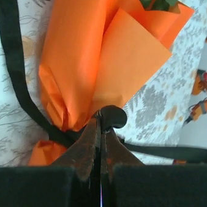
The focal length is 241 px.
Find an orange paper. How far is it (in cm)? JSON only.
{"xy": [83, 39], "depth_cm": 24.1}
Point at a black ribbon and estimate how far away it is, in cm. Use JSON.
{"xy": [6, 39], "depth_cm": 25.2}
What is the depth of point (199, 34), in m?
0.710
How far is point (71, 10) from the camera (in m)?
0.239
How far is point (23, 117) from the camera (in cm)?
29.7
